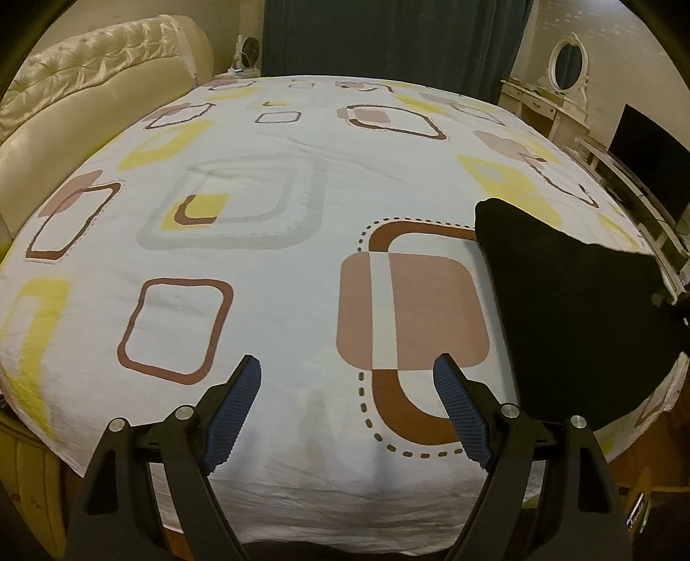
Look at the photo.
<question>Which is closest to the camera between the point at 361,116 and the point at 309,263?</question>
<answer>The point at 309,263</answer>
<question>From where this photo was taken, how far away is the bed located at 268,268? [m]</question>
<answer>0.234 m</answer>
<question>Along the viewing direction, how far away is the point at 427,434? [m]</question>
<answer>0.154 m</answer>
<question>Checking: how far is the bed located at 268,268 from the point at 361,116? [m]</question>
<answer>0.536 m</answer>
